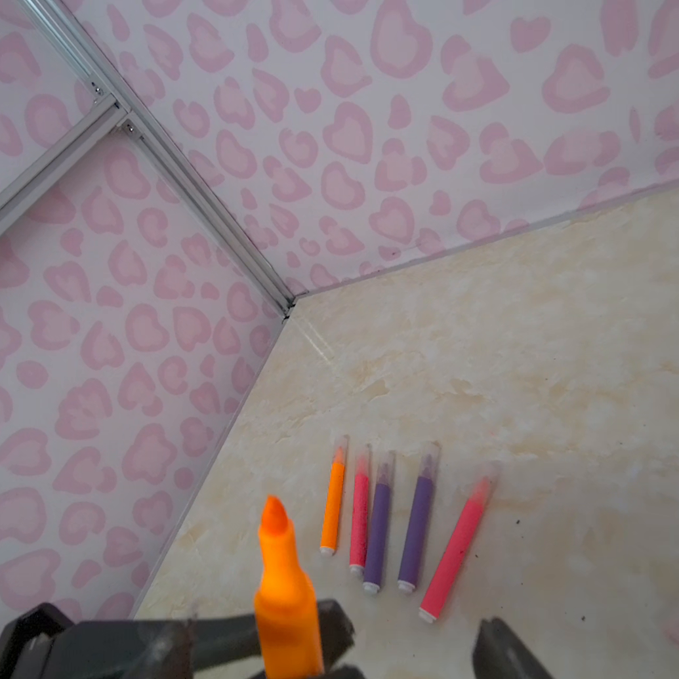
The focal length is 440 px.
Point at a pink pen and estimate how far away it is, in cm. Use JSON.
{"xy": [467, 525], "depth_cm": 36.8}
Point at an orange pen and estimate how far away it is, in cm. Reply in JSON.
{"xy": [288, 626], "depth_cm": 10.0}
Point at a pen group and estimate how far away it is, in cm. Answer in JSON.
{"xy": [370, 525], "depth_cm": 43.8}
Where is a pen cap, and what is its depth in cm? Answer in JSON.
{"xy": [388, 462], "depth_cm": 46.6}
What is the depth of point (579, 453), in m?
0.359
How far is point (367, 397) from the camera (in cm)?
55.3
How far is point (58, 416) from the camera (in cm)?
60.5
